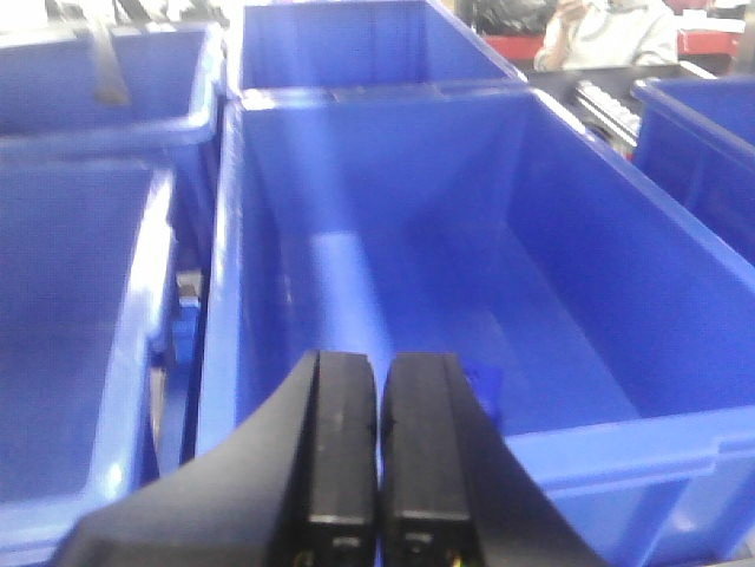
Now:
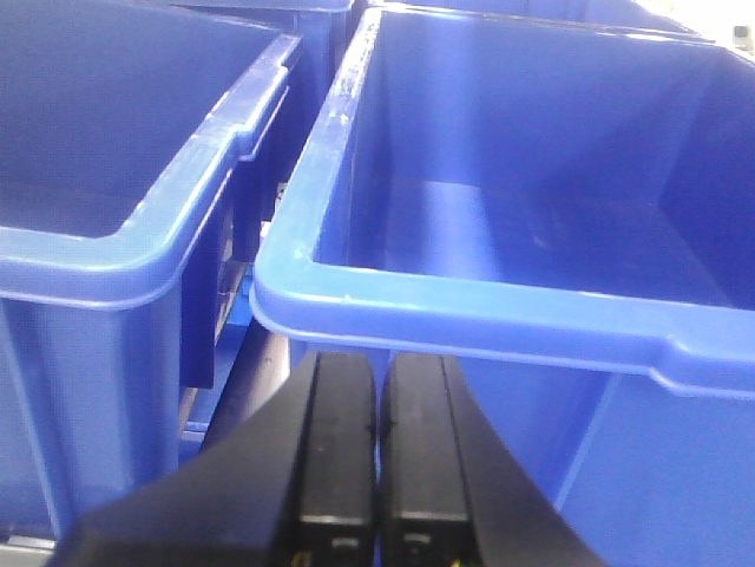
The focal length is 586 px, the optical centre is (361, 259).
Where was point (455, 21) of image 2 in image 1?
[309, 108]
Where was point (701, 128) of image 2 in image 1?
[525, 160]
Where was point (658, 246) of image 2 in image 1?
[509, 264]
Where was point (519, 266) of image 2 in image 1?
[401, 313]
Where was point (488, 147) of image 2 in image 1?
[360, 201]
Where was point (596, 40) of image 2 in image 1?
[429, 104]
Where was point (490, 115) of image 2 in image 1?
[355, 176]
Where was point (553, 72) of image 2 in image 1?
[400, 134]
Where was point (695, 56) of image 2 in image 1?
[510, 103]
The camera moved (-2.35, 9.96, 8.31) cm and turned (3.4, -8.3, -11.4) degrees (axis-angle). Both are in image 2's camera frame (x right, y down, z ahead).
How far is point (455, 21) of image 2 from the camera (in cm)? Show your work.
Same point in image 1: (309, 108)
Lens distortion: small
Corrected for the turn = (309, 108) rotated by (-3.4, 8.3, 11.4) degrees = (421, 145)
Parallax in y = 145 - 21 = 124 px
Pixels from centre = 145 - 259 = -114 px
Depth = (focal length * move down - pixels from centre * move ahead) / parallax = (586 * 9.96 - (-114) * 8.31) / 124 = (5836.56 - (-947.34)) / 124 = 6783.9 / 124 = 54.7 cm
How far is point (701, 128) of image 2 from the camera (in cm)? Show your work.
Same point in image 1: (525, 160)
Lens distortion: small
Corrected for the turn = (525, 160) rotated by (-3.4, 8.3, 11.4) degrees = (633, 235)
Parallax in y = 235 - 128 = 107 px
Pixels from centre = 235 - 259 = -24 px
Depth = (focal length * move down - pixels from centre * move ahead) / parallax = (586 * 9.96 - (-24) * 8.31) / 107 = (5836.56 - (-199.44)) / 107 = 6036 / 107 = 56.4 cm
